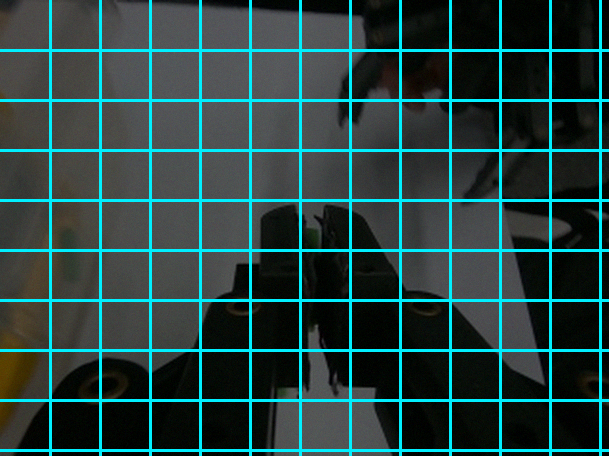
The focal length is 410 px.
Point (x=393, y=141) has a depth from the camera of 38.2 centimeters.
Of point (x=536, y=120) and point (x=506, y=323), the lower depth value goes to point (x=536, y=120).
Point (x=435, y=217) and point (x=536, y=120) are 13.8 centimeters apart.
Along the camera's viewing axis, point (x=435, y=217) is 34.5 centimeters out.
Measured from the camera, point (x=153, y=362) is 26.3 centimeters away.
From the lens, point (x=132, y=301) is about 28.2 centimeters away.
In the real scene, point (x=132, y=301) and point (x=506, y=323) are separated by 26.7 centimeters, point to point.
